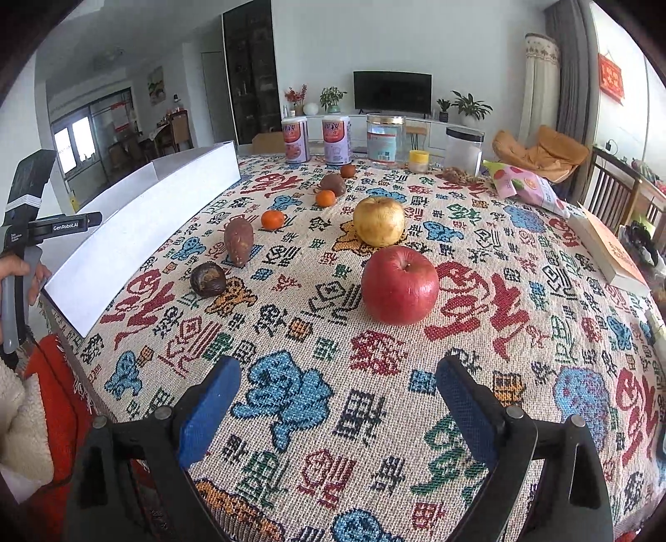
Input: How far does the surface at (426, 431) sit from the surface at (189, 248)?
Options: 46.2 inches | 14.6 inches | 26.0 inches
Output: 14.6 inches
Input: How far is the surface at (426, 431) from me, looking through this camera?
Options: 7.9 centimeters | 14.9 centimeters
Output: 14.9 centimeters
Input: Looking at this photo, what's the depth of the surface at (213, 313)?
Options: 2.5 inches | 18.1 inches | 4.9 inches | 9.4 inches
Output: 9.4 inches
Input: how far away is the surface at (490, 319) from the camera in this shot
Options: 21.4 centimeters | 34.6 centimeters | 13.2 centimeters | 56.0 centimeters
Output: 21.4 centimeters
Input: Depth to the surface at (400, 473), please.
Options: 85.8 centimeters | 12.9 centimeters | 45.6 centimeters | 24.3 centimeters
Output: 12.9 centimeters
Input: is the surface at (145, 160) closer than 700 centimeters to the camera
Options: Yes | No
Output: Yes
